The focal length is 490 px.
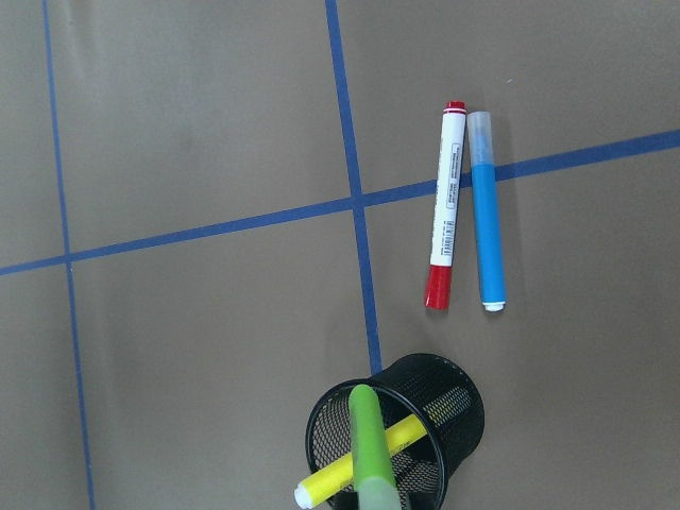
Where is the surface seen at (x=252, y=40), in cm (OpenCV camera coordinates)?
(-7.8, -19.0, 43.8)

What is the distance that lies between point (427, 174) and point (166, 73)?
0.992ft

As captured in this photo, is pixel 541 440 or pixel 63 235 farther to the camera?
pixel 63 235

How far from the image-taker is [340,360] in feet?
1.312

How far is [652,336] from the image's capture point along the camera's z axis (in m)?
0.291

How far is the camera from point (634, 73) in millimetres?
292

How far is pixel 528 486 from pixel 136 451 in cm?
40.9

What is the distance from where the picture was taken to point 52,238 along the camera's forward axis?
604 millimetres

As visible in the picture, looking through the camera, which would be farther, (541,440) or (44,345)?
(44,345)

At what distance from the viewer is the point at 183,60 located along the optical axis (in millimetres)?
483

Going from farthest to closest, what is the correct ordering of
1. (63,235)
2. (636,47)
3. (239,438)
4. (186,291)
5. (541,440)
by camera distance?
1. (63,235)
2. (186,291)
3. (239,438)
4. (541,440)
5. (636,47)

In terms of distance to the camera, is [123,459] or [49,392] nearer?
[123,459]

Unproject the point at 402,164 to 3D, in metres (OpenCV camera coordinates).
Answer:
(0.047, -0.067, 0.369)

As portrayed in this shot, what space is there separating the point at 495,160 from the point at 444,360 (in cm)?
14.5

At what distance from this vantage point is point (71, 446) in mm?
596

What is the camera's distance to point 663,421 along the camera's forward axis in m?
0.288

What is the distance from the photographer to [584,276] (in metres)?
0.308

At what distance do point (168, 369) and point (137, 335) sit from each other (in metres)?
0.057

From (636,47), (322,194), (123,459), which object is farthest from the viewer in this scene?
(123,459)

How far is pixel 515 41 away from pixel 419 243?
15.1 centimetres

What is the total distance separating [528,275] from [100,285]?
0.461 meters

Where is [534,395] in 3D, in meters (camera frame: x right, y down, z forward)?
(0.129, 0.094, 0.325)

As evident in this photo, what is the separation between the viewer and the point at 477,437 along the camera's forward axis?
33.3 cm
